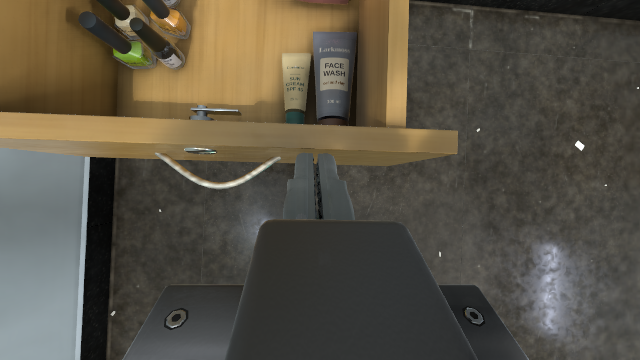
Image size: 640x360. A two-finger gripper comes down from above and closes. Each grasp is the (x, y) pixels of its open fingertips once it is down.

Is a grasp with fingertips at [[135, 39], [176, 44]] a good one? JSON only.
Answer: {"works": true}

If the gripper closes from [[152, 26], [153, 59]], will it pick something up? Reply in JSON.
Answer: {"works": true}

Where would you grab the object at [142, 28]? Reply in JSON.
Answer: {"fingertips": [[144, 56], [170, 31]]}

